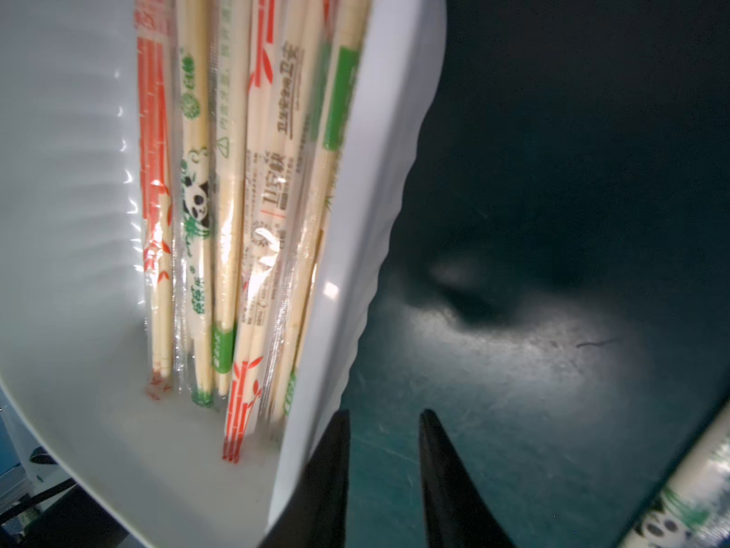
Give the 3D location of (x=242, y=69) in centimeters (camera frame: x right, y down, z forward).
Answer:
(-4.0, -6.3, 10.1)

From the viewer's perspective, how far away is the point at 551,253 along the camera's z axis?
9.3cm

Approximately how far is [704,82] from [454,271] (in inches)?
2.95

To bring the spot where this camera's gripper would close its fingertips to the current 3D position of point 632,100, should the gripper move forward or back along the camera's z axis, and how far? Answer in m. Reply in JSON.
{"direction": "back", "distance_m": 0.023}

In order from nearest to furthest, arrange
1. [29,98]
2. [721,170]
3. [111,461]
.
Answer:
[721,170] < [29,98] < [111,461]

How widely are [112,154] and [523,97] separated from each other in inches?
7.12

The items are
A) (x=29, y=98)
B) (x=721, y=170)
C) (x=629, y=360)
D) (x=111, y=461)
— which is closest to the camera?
(x=721, y=170)

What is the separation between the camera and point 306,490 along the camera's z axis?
0.07 meters

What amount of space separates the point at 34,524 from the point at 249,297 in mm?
294

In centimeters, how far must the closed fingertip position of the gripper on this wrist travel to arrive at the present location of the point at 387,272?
5.3

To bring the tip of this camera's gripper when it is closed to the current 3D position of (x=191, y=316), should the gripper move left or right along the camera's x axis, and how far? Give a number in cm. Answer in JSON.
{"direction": "left", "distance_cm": 8.4}

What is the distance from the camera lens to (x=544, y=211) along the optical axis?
0.09 meters

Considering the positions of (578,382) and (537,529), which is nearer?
(578,382)

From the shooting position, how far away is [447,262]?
10.8cm

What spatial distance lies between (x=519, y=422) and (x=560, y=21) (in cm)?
12.2

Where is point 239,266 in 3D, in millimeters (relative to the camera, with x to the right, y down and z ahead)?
(-52, -3, 131)

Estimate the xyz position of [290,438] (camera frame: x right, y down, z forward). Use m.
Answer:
(-0.018, 0.037, 0.077)

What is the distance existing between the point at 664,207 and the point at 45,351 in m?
0.25

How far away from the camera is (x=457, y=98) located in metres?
0.09

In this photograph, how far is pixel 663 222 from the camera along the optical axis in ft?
0.26

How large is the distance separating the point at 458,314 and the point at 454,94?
69mm

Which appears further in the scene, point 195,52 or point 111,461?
point 111,461

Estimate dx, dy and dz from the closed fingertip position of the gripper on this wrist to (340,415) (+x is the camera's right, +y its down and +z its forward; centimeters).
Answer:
(-1.1, -1.0, -0.7)

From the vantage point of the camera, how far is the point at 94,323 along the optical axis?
16.8cm

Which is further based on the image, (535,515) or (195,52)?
(535,515)

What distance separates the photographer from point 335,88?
93 mm

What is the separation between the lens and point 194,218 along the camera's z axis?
4.97 inches
